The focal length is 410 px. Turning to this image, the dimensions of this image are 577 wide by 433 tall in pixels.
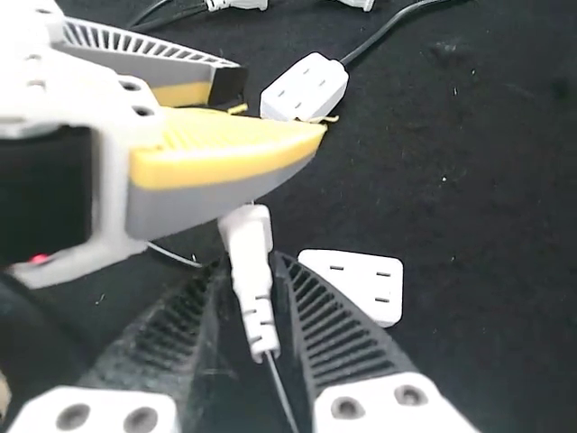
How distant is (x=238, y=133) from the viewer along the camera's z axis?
9.7cm

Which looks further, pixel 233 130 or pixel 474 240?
pixel 474 240

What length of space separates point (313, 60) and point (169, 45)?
11.2cm

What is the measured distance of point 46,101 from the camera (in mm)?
71

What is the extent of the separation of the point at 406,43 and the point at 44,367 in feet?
0.878

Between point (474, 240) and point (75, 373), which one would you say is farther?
point (474, 240)

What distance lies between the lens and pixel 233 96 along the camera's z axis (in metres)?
0.145

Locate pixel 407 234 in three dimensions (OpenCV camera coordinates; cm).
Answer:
(6.5, 1.2, 21.5)

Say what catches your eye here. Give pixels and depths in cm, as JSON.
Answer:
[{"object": "flat white socket block", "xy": [357, 283], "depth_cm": 17.3}, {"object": "small white two-prong plug", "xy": [249, 261], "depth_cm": 11.7}]

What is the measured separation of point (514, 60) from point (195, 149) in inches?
9.98

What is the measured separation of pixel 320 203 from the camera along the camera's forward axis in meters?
0.217

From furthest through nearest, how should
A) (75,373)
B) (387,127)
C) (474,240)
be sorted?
1. (387,127)
2. (474,240)
3. (75,373)

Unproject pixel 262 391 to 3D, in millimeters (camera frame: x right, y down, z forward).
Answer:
(-9, 78, 177)

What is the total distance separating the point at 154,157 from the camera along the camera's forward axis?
8.1 centimetres

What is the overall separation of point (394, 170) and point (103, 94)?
0.576 feet

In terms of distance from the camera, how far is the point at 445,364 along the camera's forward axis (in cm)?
19.1

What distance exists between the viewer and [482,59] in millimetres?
260

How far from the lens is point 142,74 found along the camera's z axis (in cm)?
12.3
